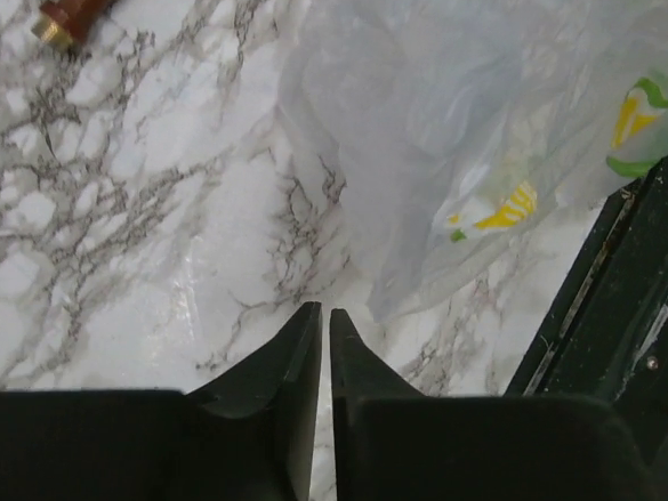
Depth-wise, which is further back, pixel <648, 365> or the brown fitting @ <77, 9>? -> Pixel <648, 365> lies farther out.
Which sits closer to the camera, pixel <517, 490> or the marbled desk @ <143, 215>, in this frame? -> Pretty sure it's pixel <517, 490>.
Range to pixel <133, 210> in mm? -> Looks like 299 mm.
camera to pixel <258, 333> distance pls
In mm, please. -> 315 mm or so.
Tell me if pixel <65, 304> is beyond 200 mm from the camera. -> yes
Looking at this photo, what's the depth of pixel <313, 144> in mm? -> 317 mm from the camera.
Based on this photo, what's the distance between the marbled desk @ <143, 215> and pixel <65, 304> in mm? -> Estimated: 77 mm.
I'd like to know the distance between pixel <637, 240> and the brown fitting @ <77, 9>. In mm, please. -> Roughly 437 mm.
